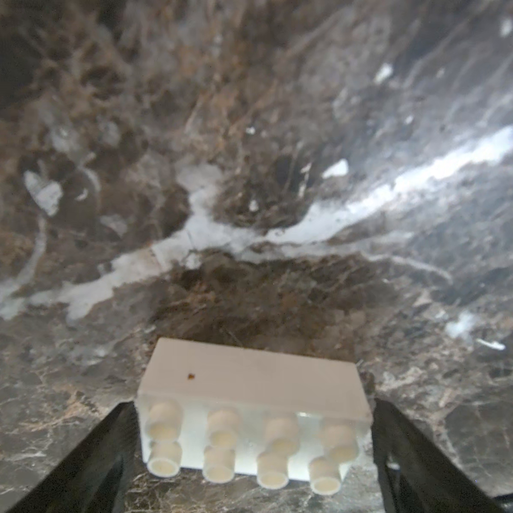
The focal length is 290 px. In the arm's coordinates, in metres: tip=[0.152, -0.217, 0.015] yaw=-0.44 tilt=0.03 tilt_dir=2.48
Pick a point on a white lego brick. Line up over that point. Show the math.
White lego brick: pixel (246, 382)
Where the gripper would land: (254, 419)
Error right in the picture: about -0.002 m
Error up in the picture: about 0.020 m
Picture right, in the arm's axes = (cos(yaw), sin(yaw)) = (cos(-0.44), sin(-0.44)) = (0.905, -0.426)
Picture up, in the arm's axes = (-sin(yaw), cos(yaw)) = (0.426, 0.905)
Move = error right * picture right + error up * picture up = -0.002 * (0.905, -0.426) + 0.020 * (0.426, 0.905) = (0.007, 0.019) m
Target = tip + move = (0.152, -0.217) + (0.007, 0.019) = (0.159, -0.198) m
Distance to move = sqrt(0.007^2 + 0.019^2) = 0.02025 m
Lined up before the move (within 0.02 m)? 0.02025 >= 0.02, so no
